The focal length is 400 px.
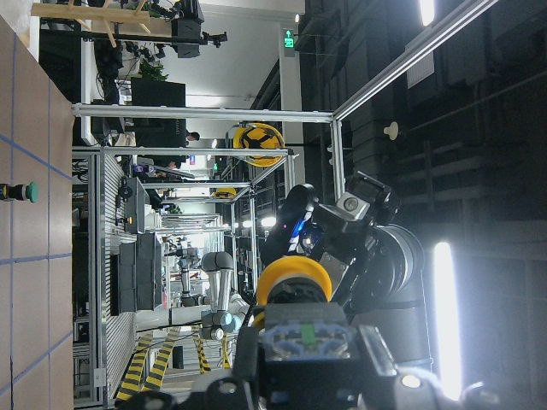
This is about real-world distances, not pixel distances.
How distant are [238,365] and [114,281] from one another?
192.8cm

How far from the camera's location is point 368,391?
121mm

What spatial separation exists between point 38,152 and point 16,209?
0.193m

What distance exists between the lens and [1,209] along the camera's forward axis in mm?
750

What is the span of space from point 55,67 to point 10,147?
1.315 metres

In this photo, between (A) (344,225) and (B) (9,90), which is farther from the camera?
(B) (9,90)

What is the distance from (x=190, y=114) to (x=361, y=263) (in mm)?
1218

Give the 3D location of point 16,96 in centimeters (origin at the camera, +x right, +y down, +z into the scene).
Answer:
(-55.7, -22.8, 84.0)

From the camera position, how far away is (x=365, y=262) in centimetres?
29.7

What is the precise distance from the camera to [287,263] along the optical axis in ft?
0.687

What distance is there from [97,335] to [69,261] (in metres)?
0.538

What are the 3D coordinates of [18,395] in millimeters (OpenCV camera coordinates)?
(-511, 375, 774)

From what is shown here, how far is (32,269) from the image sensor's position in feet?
2.891

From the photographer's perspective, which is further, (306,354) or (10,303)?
(10,303)

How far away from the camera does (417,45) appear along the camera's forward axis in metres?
1.023

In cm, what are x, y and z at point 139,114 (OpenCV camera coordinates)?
(-48.0, -30.5, 136.4)

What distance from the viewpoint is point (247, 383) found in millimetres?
112

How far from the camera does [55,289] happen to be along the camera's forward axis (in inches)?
40.73

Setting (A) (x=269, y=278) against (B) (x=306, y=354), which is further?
(A) (x=269, y=278)

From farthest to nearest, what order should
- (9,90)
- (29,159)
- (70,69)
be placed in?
(70,69) > (29,159) > (9,90)

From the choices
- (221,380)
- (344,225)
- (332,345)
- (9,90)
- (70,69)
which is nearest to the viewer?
(221,380)

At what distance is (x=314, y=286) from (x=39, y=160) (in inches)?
38.81

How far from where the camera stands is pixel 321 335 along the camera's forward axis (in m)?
0.138
